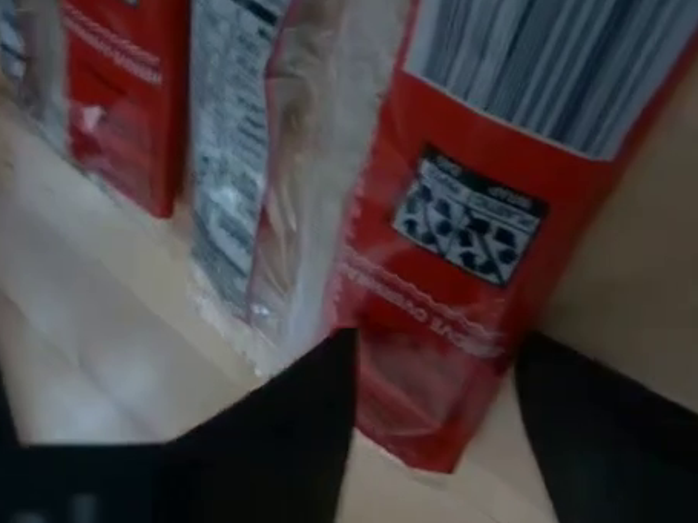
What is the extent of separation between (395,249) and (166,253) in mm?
93

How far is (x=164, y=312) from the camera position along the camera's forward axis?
169mm

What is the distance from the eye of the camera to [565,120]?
6.6 cm

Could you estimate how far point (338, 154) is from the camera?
0.10 m

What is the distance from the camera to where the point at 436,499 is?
4.88 inches

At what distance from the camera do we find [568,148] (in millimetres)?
67

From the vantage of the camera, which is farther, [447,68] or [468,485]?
[468,485]

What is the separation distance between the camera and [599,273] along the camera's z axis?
0.258 ft

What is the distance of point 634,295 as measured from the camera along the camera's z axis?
3.01 inches

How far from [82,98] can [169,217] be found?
0.04m

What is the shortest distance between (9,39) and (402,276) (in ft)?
0.47

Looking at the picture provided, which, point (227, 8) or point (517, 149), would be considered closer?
point (517, 149)

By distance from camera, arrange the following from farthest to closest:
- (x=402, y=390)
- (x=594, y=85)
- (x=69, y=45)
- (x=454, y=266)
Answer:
1. (x=69, y=45)
2. (x=402, y=390)
3. (x=454, y=266)
4. (x=594, y=85)

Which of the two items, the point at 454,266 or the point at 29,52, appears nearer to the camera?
the point at 454,266

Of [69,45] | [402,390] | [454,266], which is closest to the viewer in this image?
[454,266]

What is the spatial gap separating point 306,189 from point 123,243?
9.0 cm

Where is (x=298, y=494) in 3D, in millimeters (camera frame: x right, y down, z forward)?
(-6, 29, 62)

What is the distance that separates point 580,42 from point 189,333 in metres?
0.14

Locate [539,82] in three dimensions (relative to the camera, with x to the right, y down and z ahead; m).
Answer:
(0.026, -0.025, 0.066)

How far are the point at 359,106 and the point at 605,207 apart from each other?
0.05 m

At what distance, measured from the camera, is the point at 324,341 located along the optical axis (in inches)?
3.68

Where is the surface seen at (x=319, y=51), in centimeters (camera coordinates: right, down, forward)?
(-0.5, -3.9, 9.4)

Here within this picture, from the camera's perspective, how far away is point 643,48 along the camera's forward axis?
59mm
